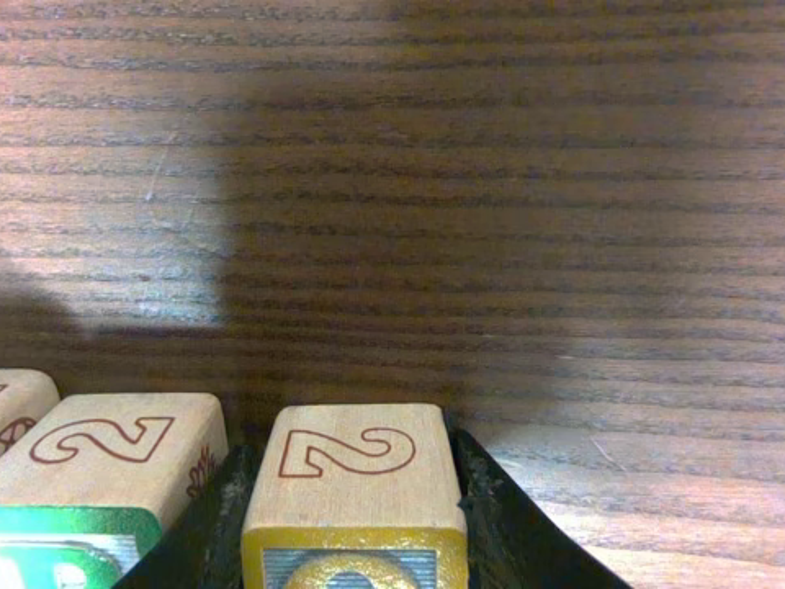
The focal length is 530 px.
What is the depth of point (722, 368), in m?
0.089
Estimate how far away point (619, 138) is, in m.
0.079
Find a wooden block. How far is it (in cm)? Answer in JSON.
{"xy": [354, 514], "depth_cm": 7.2}
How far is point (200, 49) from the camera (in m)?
0.078
